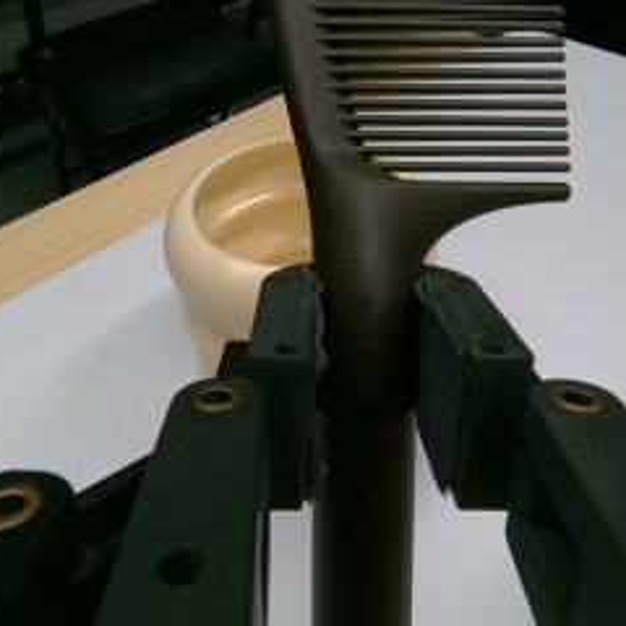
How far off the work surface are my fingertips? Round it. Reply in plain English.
To bring its tips level with the work surface, the hand must descend 14 cm.

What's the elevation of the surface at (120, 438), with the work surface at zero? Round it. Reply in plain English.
The surface at (120, 438) is 0 cm above the work surface.

